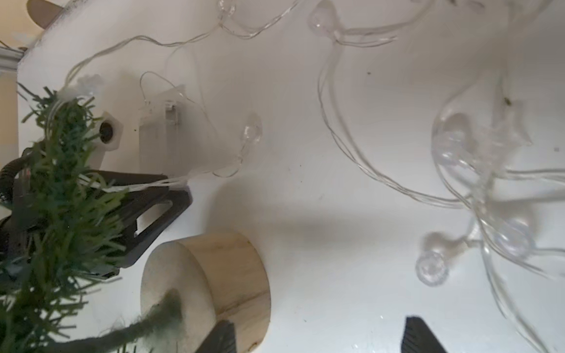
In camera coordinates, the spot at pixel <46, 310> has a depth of 15.5cm.
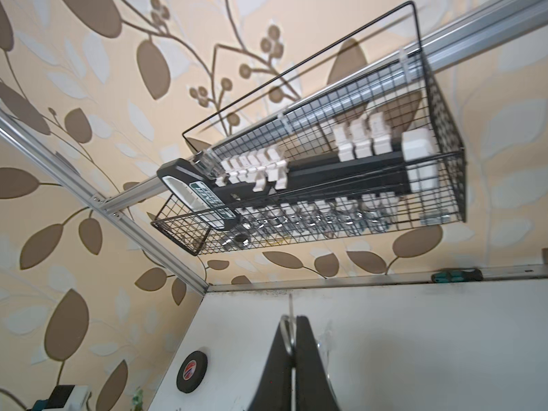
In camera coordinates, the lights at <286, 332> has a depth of 8.4cm.
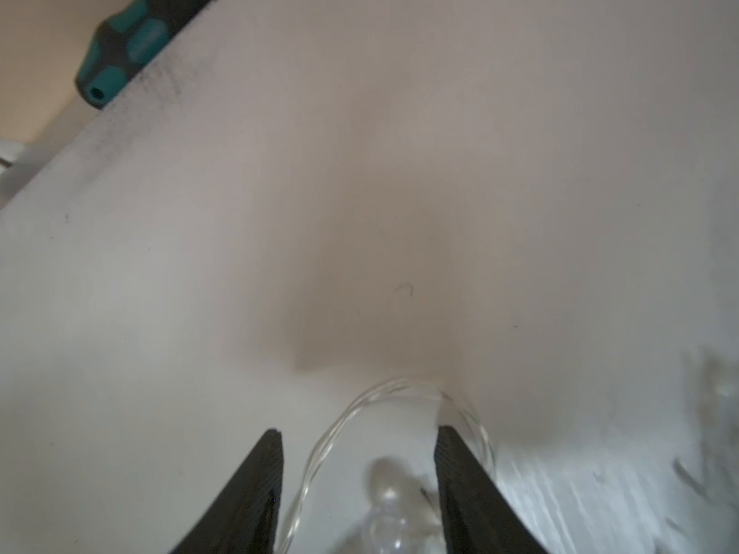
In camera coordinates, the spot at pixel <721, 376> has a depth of 8.8cm.
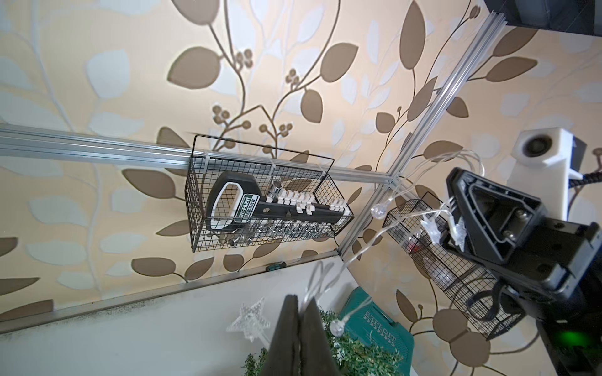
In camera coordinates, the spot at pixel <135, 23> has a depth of 31.5cm.
